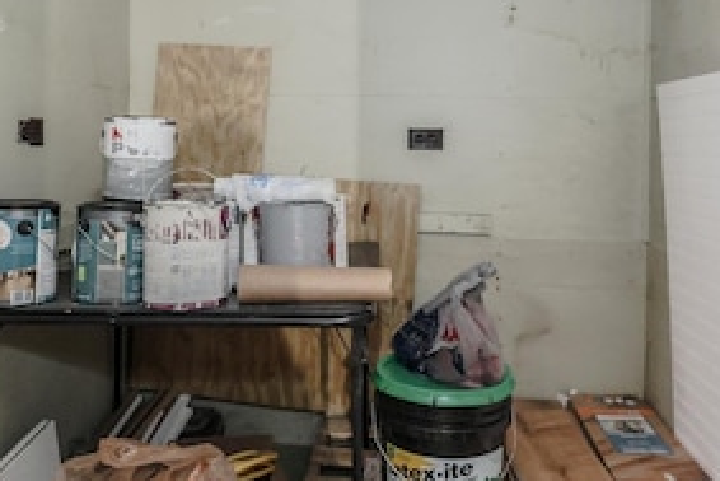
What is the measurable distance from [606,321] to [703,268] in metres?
0.72

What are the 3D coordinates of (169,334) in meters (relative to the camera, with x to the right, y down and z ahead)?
(-0.78, 0.36, 2.75)

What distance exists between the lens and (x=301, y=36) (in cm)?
255

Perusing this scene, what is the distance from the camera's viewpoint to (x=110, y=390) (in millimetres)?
2692

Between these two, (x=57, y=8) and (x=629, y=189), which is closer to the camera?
(x=57, y=8)

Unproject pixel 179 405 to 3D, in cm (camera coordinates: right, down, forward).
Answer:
(-64, 56, 242)

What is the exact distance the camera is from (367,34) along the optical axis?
2.52m

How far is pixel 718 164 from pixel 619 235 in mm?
798

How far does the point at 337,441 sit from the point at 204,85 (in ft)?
4.86

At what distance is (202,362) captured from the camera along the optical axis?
277cm

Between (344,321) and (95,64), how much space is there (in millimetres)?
1450

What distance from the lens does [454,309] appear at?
191cm

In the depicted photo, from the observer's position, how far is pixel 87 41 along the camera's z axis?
7.44 ft

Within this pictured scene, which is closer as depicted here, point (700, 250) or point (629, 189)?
point (700, 250)

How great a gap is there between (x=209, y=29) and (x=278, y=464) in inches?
65.7

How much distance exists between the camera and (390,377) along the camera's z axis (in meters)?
1.97

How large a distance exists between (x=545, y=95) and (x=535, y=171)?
0.31 meters

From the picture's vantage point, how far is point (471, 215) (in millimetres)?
2627

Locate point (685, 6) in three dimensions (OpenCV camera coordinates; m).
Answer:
(1.14, -0.82, 2.09)

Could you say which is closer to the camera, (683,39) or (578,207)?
(683,39)

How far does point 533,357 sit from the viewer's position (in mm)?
2697
